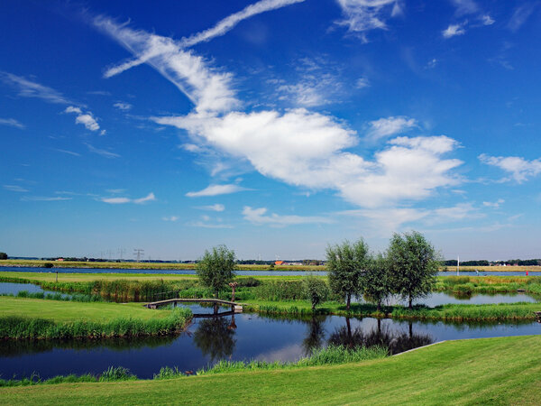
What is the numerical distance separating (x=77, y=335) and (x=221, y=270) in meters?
26.9

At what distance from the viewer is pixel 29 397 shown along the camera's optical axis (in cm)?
1416

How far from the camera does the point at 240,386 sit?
52.9ft

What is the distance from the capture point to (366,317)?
4297cm

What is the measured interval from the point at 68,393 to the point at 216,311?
3287 centimetres

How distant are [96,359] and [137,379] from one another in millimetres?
6345

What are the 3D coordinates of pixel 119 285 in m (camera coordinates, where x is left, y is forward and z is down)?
(23.44, 55.19, 12.80)

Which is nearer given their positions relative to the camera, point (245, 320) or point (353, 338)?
point (353, 338)

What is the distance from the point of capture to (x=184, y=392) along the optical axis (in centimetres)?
1532

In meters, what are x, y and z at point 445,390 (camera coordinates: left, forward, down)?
(-6.30, 12.78, 6.72)

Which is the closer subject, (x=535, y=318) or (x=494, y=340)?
(x=494, y=340)

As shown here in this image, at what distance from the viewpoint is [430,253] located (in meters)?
47.0

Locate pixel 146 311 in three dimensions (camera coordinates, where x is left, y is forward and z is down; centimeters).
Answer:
(1310, 3759, 1148)

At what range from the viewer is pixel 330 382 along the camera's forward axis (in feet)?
54.1

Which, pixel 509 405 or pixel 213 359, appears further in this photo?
pixel 213 359

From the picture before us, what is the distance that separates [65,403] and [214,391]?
5.71 meters

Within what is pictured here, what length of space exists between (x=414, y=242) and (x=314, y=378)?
34.5m

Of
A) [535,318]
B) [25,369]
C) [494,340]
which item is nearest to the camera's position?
[25,369]

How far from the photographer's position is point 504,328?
35750 mm

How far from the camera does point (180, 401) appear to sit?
14.1 metres

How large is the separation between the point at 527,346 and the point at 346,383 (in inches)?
440

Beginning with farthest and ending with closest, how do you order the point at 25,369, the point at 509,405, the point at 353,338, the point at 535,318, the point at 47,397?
1. the point at 535,318
2. the point at 353,338
3. the point at 25,369
4. the point at 47,397
5. the point at 509,405

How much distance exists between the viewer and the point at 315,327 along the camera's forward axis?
3659 centimetres
